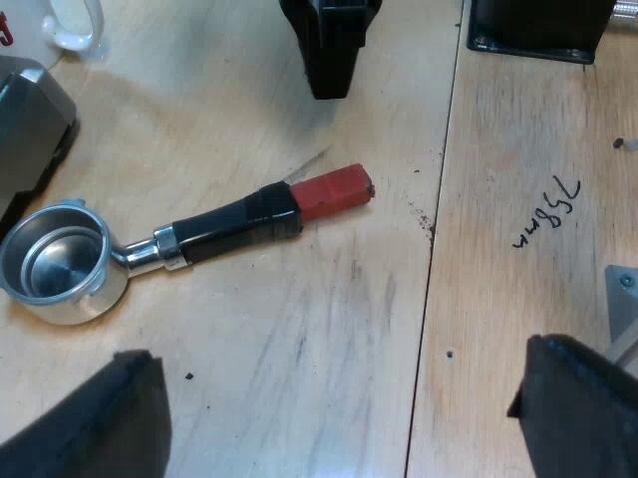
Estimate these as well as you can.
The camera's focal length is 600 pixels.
Check whether the distance from the camera to the spot at pixel (152, 396) is below 20 cm. Return a boolean.
Answer: true
What's the distance between the spot at pixel (121, 50) and the spot at pixel (102, 292)?
Answer: 23.1 cm
I'm trying to figure out if the spot at pixel (420, 424) or the spot at pixel (623, 410) is closer to the camera. Which?
Answer: the spot at pixel (623, 410)
The spot at pixel (121, 50) or the spot at pixel (248, 336), farther from camera?
Answer: the spot at pixel (121, 50)
